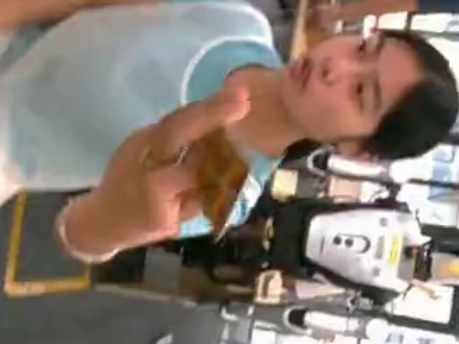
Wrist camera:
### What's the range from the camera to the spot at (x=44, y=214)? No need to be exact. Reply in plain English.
From the viewpoint of this photo, the spot at (x=44, y=214) is 2.3 metres away.

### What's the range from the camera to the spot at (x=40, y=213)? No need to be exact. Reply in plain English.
From the viewpoint of this photo, the spot at (x=40, y=213) is 2.2 metres away.

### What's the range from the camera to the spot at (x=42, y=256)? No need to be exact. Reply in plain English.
From the viewpoint of this photo, the spot at (x=42, y=256) is 2.3 metres away.

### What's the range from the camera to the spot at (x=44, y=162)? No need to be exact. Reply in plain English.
From the viewpoint of this photo, the spot at (x=44, y=162) is 1.0 metres away.

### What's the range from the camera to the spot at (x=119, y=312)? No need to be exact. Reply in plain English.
From the viewpoint of this photo, the spot at (x=119, y=312) is 3.0 metres away.

